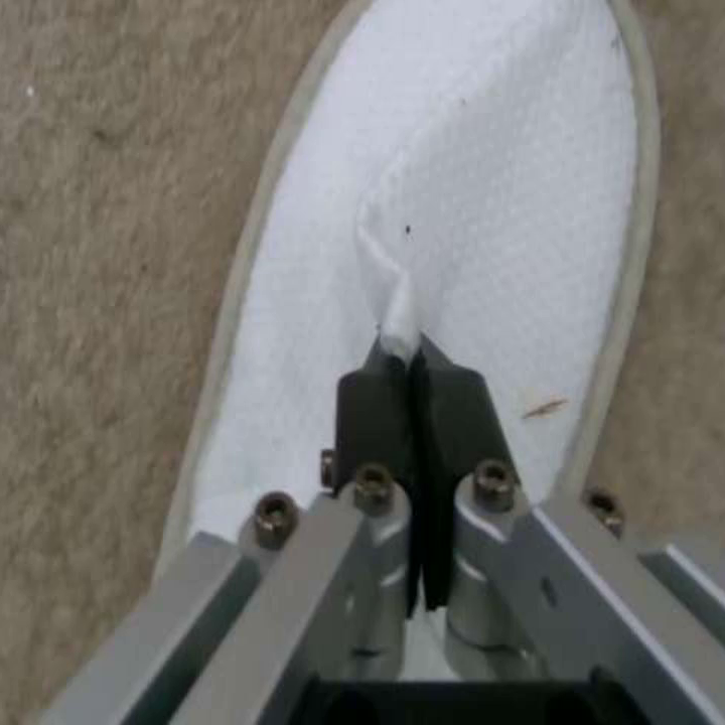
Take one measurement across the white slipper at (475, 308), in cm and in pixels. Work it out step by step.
Real size ≈ 12.0 cm
Opposite edges: (238, 248), (624, 346)
Apparent size = √((624 - 238)² + (346 - 248)²) = 398 px
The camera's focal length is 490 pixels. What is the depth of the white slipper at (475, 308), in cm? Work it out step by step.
Distance from the camera = focal length · real size / apparent size = 490 · 12.0 / 398 = 14.8 cm
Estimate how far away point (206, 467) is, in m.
0.148
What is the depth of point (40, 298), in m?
0.166
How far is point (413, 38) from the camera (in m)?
0.162
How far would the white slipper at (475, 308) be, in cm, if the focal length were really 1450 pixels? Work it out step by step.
Distance from the camera = focal length · real size / apparent size = 1450 · 12.0 / 398 = 43.7 cm
